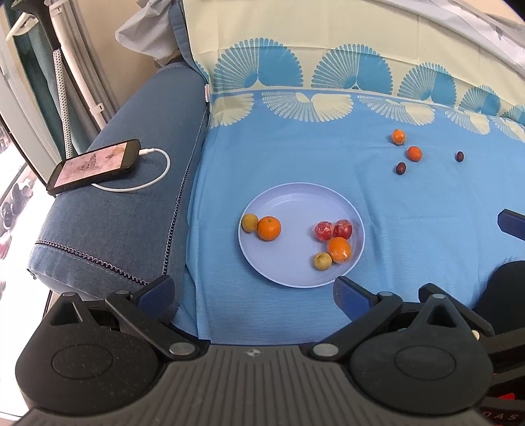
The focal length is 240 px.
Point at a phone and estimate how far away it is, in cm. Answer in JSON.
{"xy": [93, 165], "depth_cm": 29.5}
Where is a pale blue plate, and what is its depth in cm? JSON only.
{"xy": [289, 203], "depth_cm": 42.4}
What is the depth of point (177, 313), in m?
0.314
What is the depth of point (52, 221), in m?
0.243
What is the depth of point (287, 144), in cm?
54.5
